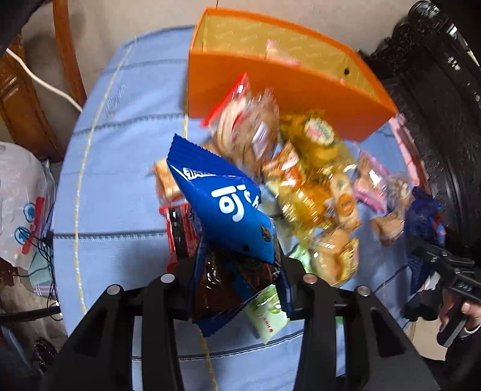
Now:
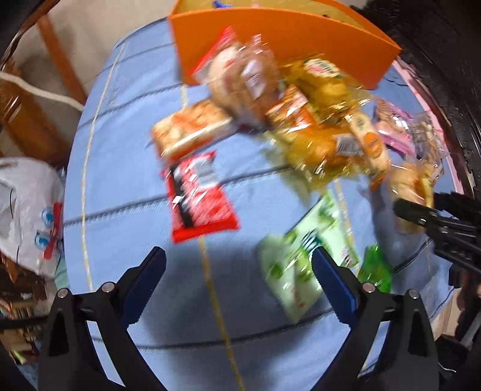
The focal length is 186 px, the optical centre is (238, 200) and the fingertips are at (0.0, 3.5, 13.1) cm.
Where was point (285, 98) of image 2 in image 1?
[281, 156]
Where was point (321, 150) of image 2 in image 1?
[314, 211]
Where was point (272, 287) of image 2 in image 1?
[250, 317]
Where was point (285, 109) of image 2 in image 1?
[279, 167]
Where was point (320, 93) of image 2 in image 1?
[312, 155]
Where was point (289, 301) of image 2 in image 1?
[261, 326]
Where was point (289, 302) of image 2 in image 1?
[261, 327]
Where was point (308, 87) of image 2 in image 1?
[303, 146]
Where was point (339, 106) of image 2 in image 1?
[326, 170]
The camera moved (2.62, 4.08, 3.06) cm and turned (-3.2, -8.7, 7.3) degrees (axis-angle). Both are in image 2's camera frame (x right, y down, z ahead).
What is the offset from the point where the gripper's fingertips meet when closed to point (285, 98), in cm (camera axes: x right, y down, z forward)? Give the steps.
In image 1: (281, 156)
Lens distortion: too large to triangulate
Depth by eye ≈ 19.1 cm
Right of the camera ≈ 5.6 cm
Down from the camera ≈ -12.0 cm
Offset = (right, down, depth) - fingertips = (5.6, -12.0, 19.1) - (0.0, 3.5, 13.1) = (5.6, -15.5, 6.0) cm
Is that point where the fingertips would close? no
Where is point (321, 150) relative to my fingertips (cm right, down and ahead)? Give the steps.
In image 1: (314, 211)
Lens distortion: too large to triangulate
Depth by eye ≈ 17.1 cm
Right of the camera ≈ 8.5 cm
Down from the camera ≈ -5.1 cm
Offset = (right, down, depth) - fingertips = (8.5, -5.1, 17.1) - (0.0, 3.5, 13.1) = (8.5, -8.6, 4.0) cm
Is that point where the fingertips would close? no
